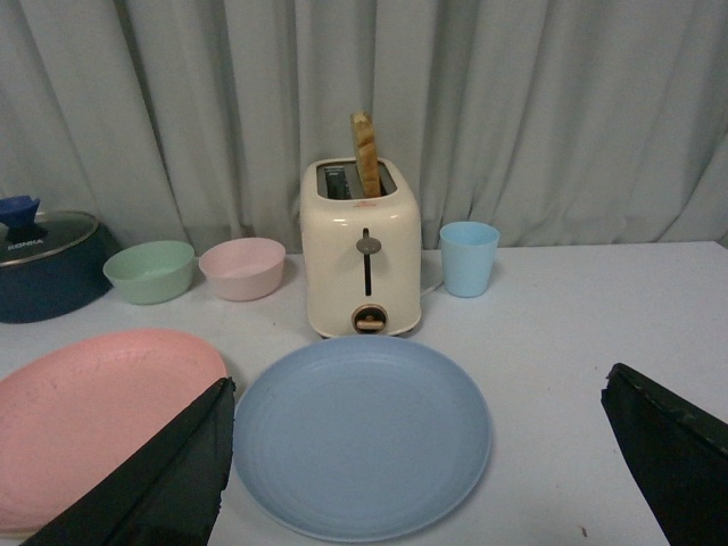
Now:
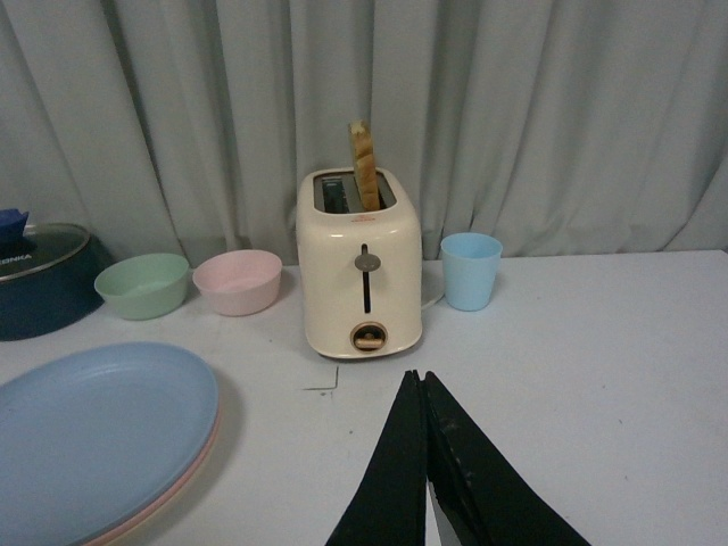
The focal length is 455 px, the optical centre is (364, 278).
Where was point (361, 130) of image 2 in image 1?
[363, 119]
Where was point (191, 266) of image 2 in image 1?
[197, 253]
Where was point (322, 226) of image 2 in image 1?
[325, 212]
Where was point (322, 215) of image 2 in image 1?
[325, 201]
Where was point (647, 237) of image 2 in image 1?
[642, 228]
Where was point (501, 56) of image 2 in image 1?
[499, 49]
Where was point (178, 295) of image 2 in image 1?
[184, 280]
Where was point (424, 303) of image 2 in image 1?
[423, 289]
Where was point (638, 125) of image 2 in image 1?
[633, 118]
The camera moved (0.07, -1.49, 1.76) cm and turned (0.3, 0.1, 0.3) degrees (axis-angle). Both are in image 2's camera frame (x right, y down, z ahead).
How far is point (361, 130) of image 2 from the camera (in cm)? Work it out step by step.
Match in image 1: (363, 119)
Lens distortion: small
Corrected for the turn = (363, 119) rotated by (-0.3, -0.1, -0.3) degrees = (361, 122)
Shift in y = 122 - 130 = -8 px, too small to triangulate
Depth by eye ≈ 47.9 cm
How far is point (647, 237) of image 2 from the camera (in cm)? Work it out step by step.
Match in image 1: (642, 228)
Lens distortion: small
Corrected for the turn = (642, 228) rotated by (-0.3, -0.1, -0.3) degrees = (640, 229)
Shift in y = 229 - 237 = -8 px, too small to triangulate
Depth by eye ≈ 70.3 cm
